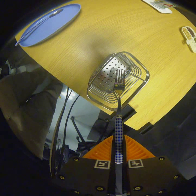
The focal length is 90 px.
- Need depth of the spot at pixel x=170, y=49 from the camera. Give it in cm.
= 16
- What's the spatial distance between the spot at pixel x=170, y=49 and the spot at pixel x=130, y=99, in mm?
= 244
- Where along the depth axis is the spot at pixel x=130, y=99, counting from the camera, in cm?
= 25
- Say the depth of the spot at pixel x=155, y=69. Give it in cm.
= 21
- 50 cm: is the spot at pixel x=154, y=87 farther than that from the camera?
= nope
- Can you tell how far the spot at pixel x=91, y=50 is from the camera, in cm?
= 19
